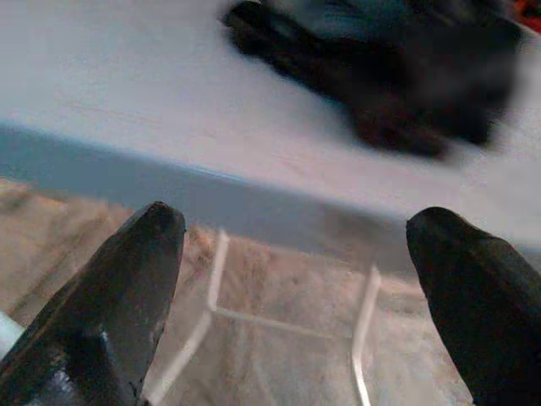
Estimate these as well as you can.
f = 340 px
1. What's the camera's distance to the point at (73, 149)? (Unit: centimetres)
16.3
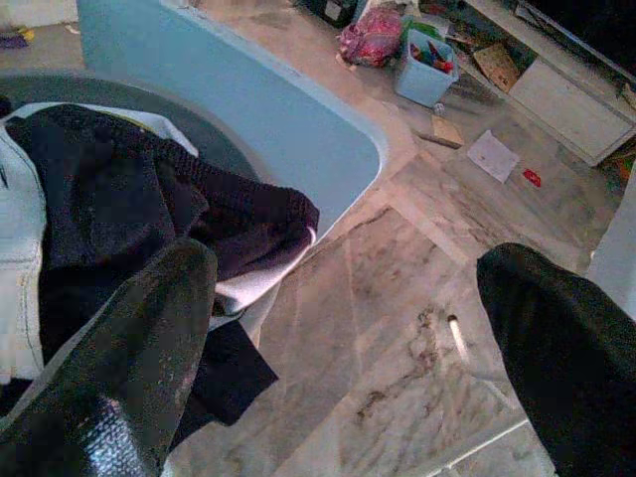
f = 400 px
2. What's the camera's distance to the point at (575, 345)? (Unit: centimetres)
6.9
